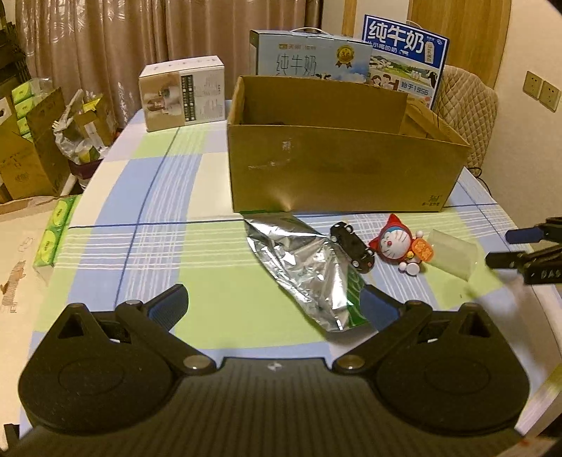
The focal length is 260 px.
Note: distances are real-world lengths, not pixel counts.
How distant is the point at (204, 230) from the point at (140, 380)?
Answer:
About 28.5 centimetres.
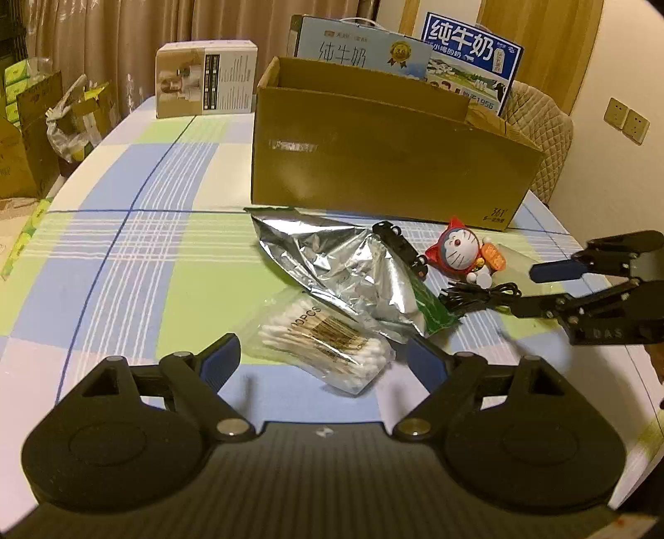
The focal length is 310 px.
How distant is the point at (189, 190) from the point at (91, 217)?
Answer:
About 11.9 centimetres.
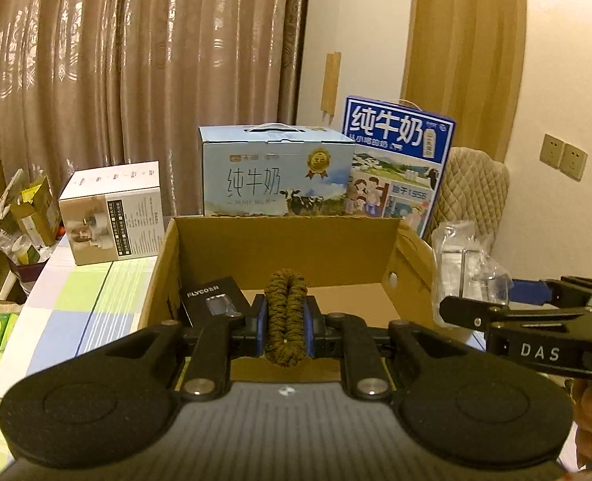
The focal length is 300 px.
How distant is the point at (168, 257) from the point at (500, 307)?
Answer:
About 30.9 centimetres.
